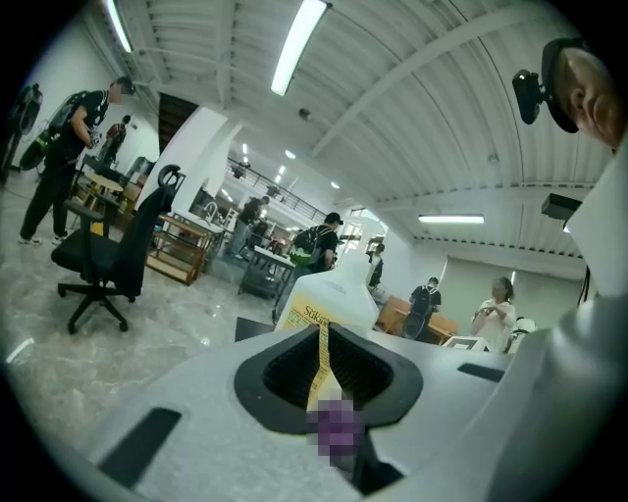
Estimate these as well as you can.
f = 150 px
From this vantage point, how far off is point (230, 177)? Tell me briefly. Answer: The distance from the camera to point (230, 177) is 444 centimeters.
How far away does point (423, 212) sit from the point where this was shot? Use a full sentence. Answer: The estimated depth of point (423, 212) from the camera is 279 centimeters.
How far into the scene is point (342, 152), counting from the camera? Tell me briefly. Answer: The camera is separated from point (342, 152) by 231 centimeters.
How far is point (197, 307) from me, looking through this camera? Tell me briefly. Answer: By my estimate, point (197, 307) is 124 centimeters from the camera.
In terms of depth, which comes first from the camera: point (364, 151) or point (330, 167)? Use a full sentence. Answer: Between point (330, 167) and point (364, 151), the nearer to the camera turns out to be point (364, 151).
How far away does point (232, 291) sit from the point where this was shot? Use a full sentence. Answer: The distance between the camera and point (232, 291) comes out to 203 centimeters.
